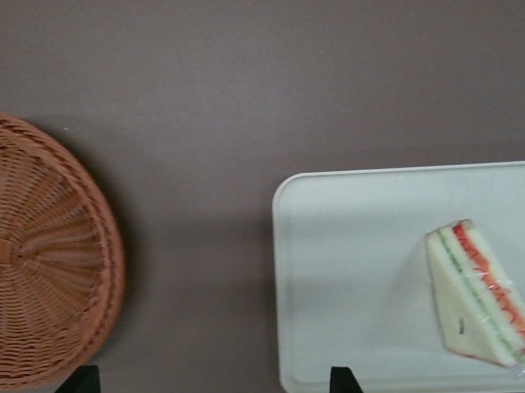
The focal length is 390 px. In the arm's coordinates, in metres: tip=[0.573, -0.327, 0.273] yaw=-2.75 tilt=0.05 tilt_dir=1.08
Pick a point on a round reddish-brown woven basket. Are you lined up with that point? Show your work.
Round reddish-brown woven basket: at (24, 253)
Going straight down, the gripper lands at: (244, 245)
Offset right in the picture ~ -0.241 m
Offset up in the picture ~ -0.008 m
Picture right, in the arm's axes = (cos(yaw), sin(yaw)) = (cos(-2.75), sin(-2.75)) = (-0.924, -0.382)
Picture up, in the arm's axes = (-sin(yaw), cos(yaw)) = (0.382, -0.924)
Move = offset right * picture right + offset up * picture up = -0.241 * (-0.924, -0.382) + (-0.008) * (0.382, -0.924) = (0.220, 0.099) m
Target = tip + move = (0.573, -0.327) + (0.220, 0.099) = (0.793, -0.228) m
Distance to move = sqrt(0.220**2 + 0.099**2) = 0.241 m
Lined up (within 0.02 m)? 0.241 >= 0.02, so no
